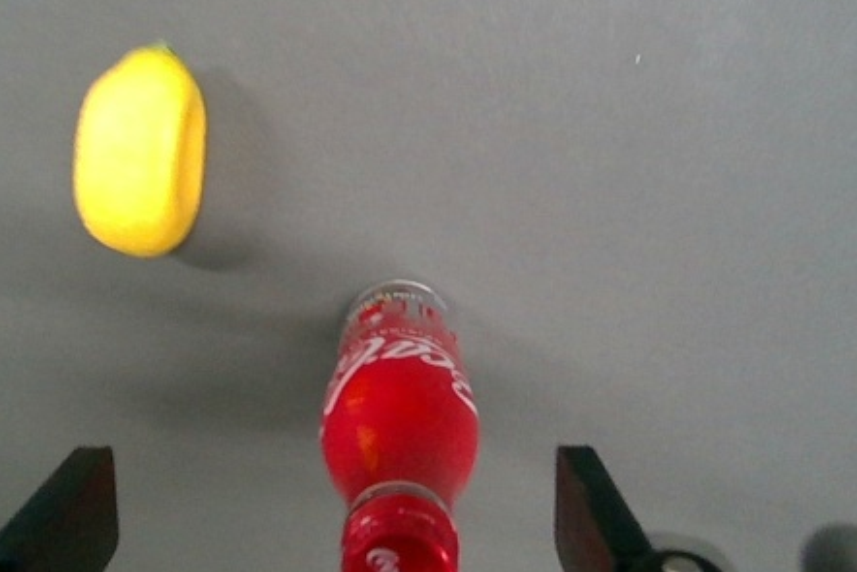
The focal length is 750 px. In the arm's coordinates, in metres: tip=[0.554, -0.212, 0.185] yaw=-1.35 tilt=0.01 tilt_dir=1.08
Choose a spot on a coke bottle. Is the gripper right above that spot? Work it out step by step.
Coke bottle: at (396, 412)
Going straight down, the gripper lands at: (357, 275)
Gap right in the image ≈ 0.015 m
Gap up in the image ≈ -0.010 m
Image right, in the arm's axes = (cos(yaw), sin(yaw)) = (cos(-1.35), sin(-1.35)) = (0.219, -0.976)
Image up, in the arm's axes = (-sin(yaw), cos(yaw)) = (0.976, 0.219)
Move = gap right · image right + gap up · image up = 0.015 · (0.219, -0.976) + (-0.010) · (0.976, 0.219) = (-0.006, -0.017) m
New position = tip + move = (0.554, -0.212) + (-0.006, -0.017) = (0.548, -0.229) m
Length of the move = √((-0.006)² + (-0.017)²) = 0.018 m
Lined up (within 0.02 m)? 0.018 < 0.02, so yes
